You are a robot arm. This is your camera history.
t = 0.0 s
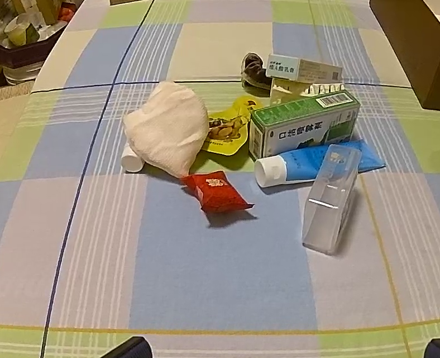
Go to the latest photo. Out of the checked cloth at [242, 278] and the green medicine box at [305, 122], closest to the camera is the checked cloth.
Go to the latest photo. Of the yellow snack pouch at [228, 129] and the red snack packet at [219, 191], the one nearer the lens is the red snack packet.
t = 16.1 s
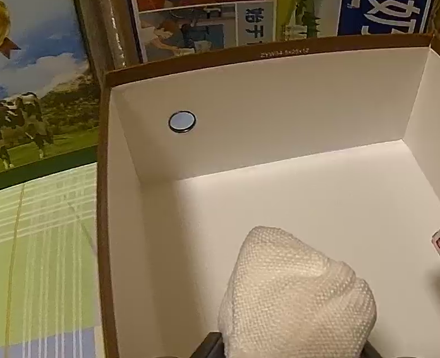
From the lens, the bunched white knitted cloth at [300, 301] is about 124 millimeters away.
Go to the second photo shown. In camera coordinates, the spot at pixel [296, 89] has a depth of 301 millimeters.
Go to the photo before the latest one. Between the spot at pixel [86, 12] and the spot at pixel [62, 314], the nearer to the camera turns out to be the spot at pixel [62, 314].
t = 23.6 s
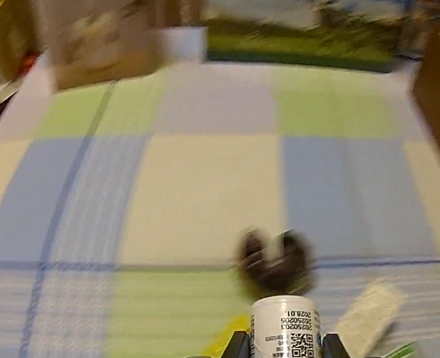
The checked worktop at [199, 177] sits 417 millimeters from the camera.
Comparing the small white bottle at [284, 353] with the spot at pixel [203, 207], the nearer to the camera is the small white bottle at [284, 353].
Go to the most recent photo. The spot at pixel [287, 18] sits 528 millimeters from the camera.
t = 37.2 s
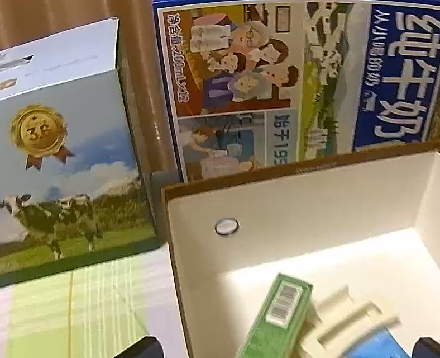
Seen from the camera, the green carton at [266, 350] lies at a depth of 264 millimeters.
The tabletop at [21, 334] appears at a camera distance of 354 millimeters.
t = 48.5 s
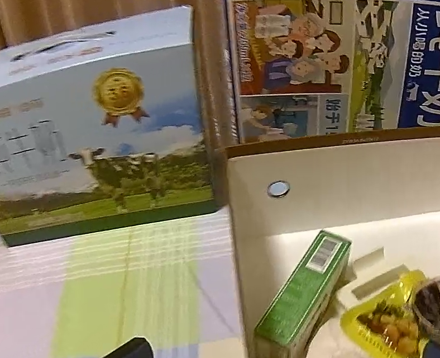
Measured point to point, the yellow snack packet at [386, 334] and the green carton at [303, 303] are 67 millimeters apart.
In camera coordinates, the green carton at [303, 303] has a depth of 294 millimeters.
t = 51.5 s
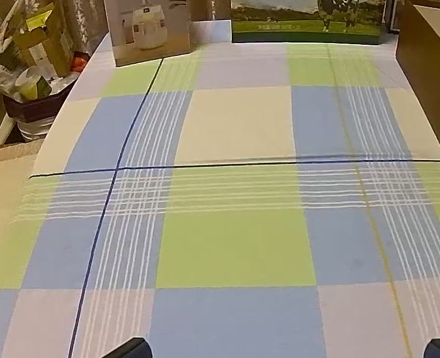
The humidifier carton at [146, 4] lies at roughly 638 millimeters from the camera.
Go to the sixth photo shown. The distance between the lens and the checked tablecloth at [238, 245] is 400 millimeters.
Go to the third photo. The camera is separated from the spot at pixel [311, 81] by 551 millimeters.
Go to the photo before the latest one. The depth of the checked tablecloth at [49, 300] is 400 millimeters.
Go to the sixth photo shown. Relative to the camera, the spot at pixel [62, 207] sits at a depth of 463 millimeters.
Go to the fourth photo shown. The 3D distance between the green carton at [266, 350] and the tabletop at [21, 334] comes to 248 millimeters.
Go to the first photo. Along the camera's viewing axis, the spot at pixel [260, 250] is 353 millimeters out.
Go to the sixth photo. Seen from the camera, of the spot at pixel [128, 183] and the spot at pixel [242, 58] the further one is the spot at pixel [242, 58].
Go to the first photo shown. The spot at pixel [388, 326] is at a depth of 297 millimeters.
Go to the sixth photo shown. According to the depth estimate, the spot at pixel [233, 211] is 435 millimeters from the camera.
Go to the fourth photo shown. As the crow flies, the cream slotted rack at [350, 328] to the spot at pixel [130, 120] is 240 millimeters.
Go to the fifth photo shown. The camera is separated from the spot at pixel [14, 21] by 1132 millimeters.
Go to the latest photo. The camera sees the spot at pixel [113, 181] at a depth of 488 millimeters.
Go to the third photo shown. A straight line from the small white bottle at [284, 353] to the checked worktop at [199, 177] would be 301 millimeters long.
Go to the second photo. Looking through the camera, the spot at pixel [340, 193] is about 327 millimeters away.
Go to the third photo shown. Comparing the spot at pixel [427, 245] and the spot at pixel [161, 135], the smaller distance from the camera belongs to the spot at pixel [427, 245].
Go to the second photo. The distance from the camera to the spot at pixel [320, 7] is 346 millimeters.
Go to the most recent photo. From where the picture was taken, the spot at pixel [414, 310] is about 323 millimeters away.
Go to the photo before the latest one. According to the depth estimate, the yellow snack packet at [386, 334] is 265 millimeters from the camera.
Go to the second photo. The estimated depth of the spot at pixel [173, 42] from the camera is 372 millimeters.
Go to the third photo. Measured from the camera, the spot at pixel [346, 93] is 533 millimeters away.
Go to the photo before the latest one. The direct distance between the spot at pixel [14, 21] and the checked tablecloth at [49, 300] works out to 1071 millimeters.
